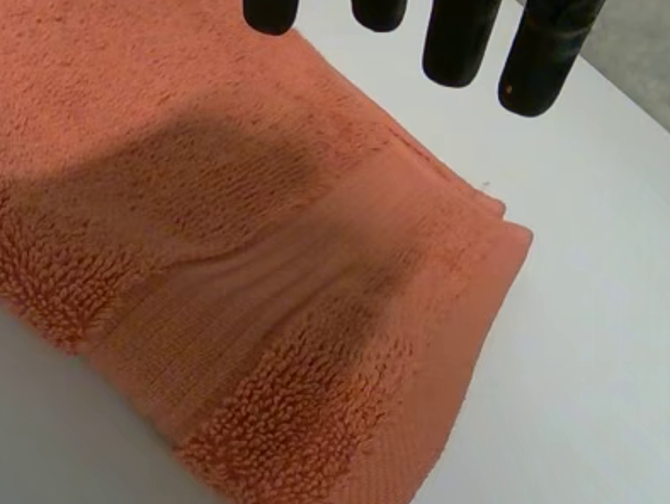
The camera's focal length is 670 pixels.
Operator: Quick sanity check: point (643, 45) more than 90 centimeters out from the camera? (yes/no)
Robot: no
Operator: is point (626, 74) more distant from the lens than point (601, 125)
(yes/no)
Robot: yes
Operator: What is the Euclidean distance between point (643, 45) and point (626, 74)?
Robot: Somewhere around 2.6 centimeters.
